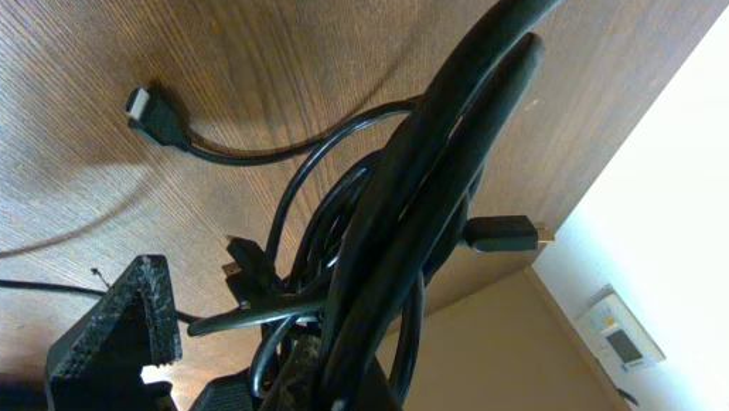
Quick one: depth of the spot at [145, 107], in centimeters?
21.9 centimeters
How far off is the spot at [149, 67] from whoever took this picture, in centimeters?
20.8 centimeters
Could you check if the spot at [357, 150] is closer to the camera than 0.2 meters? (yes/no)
no
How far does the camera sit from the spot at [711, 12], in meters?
0.412 meters
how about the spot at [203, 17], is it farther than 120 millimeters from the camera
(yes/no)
yes
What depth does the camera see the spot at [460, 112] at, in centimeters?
7.8 centimeters
